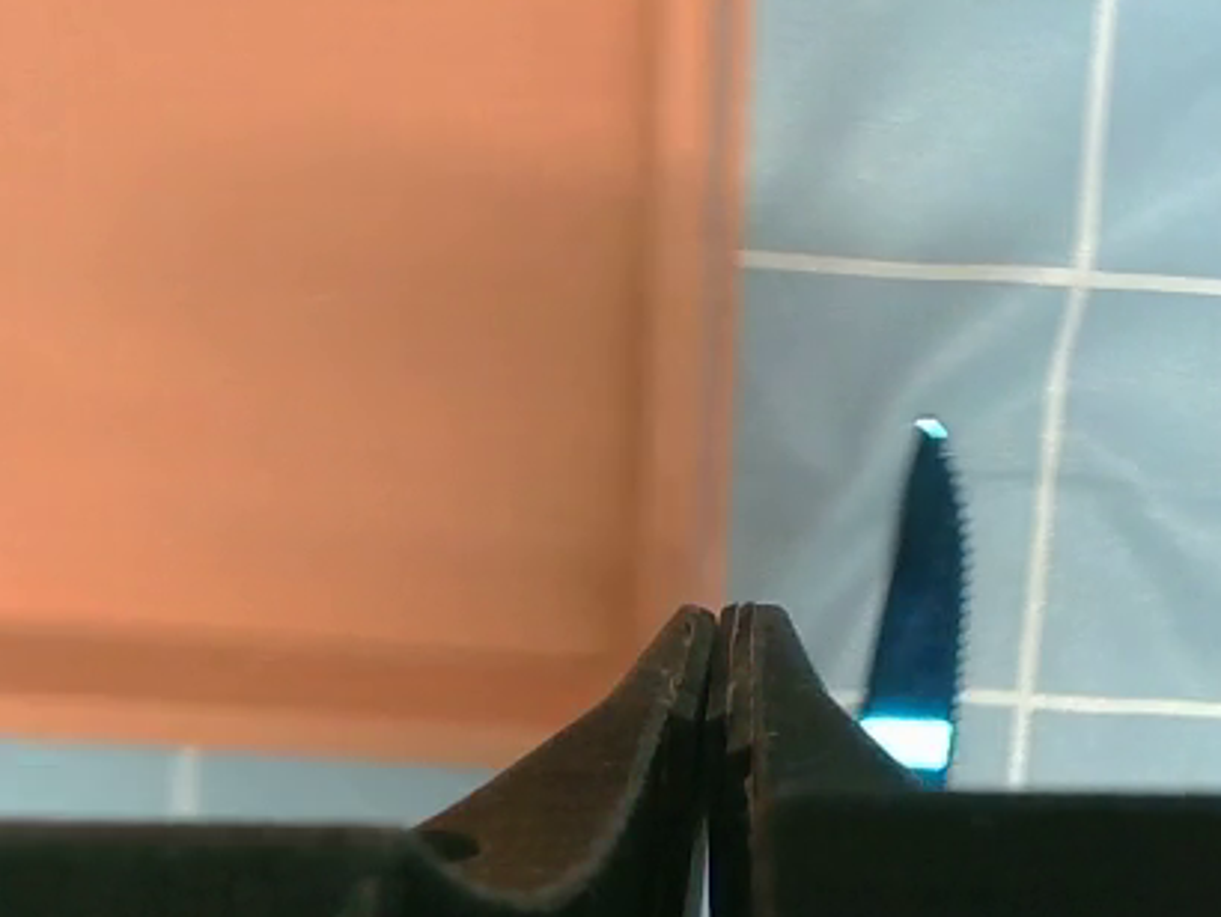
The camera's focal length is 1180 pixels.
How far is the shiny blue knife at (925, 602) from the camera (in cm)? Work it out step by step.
True size ~ 1.5 cm
Opposite edges: (884, 598), (962, 606)
Size in the image = sqrt((962 - 884)**2 + (606 - 598)**2) = 78 px
Depth = focal length * true size / size in the image = 1180 * 1.5 / 78 = 22.7 cm
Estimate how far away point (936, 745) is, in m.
0.226
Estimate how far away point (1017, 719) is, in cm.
22.7
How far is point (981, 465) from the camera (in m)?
0.219
